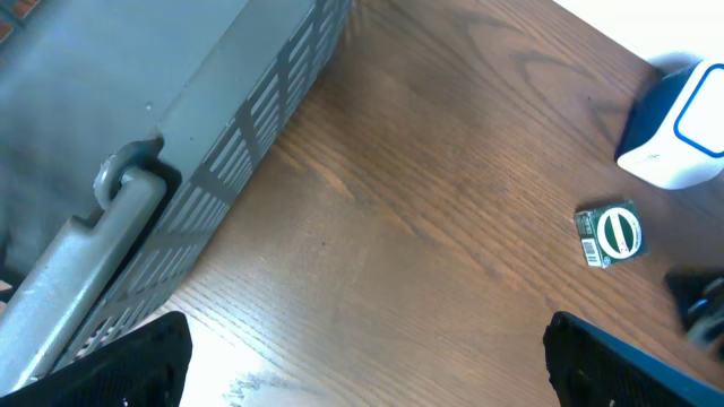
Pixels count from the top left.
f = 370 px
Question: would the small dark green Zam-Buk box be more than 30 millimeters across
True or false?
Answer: True.

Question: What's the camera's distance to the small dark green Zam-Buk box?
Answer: 406 millimeters.

